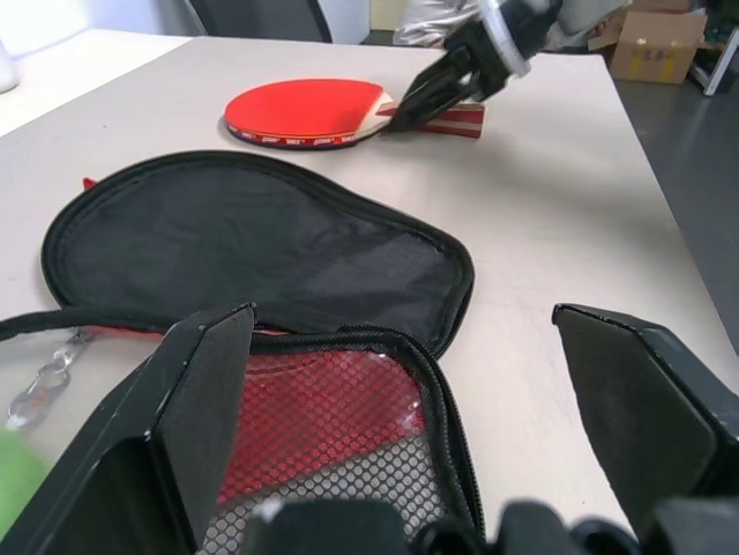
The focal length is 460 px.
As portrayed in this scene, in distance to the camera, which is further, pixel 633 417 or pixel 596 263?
pixel 596 263

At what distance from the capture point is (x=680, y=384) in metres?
0.06

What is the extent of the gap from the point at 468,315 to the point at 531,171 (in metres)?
0.17

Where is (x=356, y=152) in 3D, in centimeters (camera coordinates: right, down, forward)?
(-1.1, -11.1, 39.6)

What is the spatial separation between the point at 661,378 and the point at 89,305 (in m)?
0.26

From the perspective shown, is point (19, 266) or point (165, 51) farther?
point (165, 51)

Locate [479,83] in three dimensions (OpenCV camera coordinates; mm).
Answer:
(94, -166, 382)

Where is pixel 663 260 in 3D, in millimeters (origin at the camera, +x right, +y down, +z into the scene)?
(184, -12, 282)

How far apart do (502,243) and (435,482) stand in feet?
0.55

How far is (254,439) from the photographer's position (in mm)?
186

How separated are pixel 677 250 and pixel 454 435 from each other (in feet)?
0.69

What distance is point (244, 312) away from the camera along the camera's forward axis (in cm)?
9.8

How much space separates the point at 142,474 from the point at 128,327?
195 millimetres

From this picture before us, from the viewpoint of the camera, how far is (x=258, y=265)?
271 millimetres

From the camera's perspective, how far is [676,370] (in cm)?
6.6

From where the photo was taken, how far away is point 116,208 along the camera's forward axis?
0.32 metres

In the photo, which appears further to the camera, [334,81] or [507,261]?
[334,81]

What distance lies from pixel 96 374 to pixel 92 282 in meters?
0.07

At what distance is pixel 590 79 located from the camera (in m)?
0.53

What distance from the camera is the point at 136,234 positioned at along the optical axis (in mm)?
295

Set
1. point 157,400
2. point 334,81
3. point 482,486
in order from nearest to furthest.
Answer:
point 157,400 < point 482,486 < point 334,81

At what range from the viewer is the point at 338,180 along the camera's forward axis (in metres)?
0.36

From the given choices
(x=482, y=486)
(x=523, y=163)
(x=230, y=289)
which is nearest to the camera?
(x=482, y=486)
